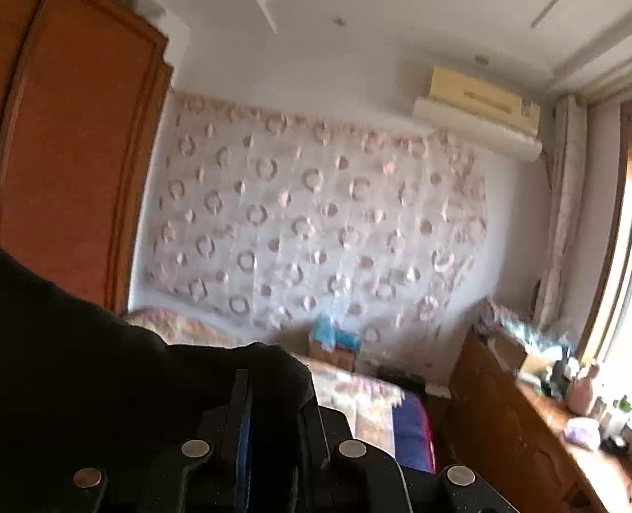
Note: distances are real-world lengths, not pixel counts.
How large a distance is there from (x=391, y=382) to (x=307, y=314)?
73.1cm

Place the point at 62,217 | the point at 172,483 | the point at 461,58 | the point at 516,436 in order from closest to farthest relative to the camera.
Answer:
the point at 172,483 < the point at 62,217 < the point at 516,436 < the point at 461,58

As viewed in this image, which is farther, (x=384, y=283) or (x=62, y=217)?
(x=384, y=283)

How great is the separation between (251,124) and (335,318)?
143.2 cm

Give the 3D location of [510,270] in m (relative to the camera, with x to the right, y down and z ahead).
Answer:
(1.374, 0.067, 2.249)

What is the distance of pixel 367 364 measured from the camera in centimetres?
230.1

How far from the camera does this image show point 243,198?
7.680 feet

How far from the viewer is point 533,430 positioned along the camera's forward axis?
3.906 ft

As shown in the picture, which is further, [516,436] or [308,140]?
[308,140]

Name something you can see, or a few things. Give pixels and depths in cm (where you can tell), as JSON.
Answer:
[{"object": "air conditioner", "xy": [481, 114], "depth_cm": 204.6}, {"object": "floral wall hanging", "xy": [309, 211], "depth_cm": 232.1}, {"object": "bed", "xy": [361, 388], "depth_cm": 148.1}, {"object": "garment", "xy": [46, 348]}, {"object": "cluttered wooden bench", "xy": [533, 445], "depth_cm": 114.5}]

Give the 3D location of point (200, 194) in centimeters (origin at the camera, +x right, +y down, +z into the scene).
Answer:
(-79.1, -44.4, 236.0)

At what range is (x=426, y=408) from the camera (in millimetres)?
2103

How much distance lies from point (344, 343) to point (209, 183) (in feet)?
4.585

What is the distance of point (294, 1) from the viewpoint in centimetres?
182.1

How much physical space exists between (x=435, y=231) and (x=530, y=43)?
140.0 cm

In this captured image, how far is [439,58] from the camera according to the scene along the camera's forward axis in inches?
81.82

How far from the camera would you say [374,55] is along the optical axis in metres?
2.202

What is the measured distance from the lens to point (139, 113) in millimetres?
1309
